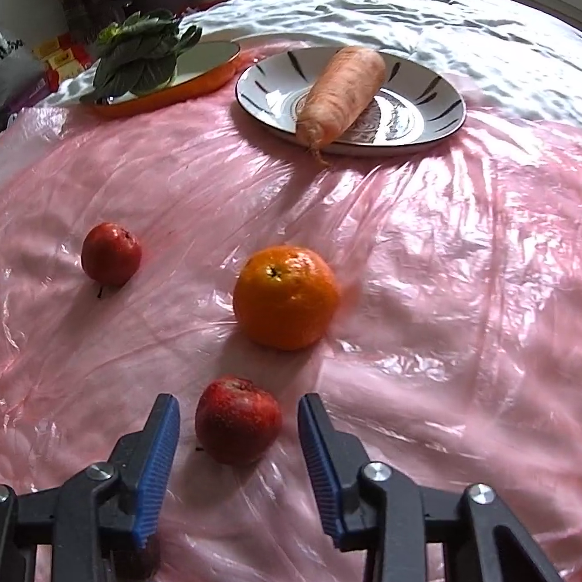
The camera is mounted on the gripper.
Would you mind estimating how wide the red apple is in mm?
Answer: 31mm
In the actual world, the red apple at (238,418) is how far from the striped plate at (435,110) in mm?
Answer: 291mm
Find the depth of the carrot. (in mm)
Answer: 197mm
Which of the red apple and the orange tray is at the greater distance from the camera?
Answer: the orange tray
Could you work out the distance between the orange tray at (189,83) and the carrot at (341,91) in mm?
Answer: 148mm
